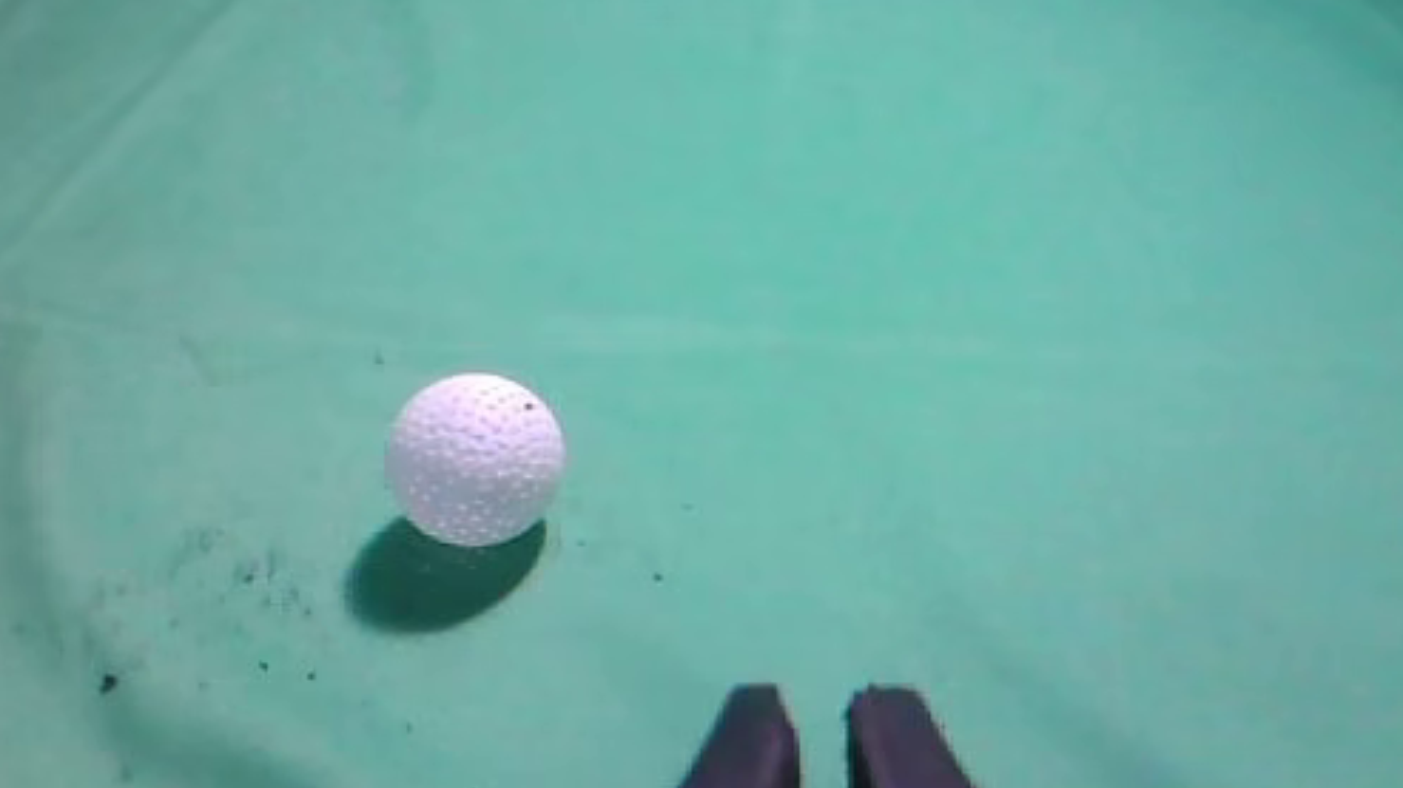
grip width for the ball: 3.9 cm
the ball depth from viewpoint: 31.4 cm
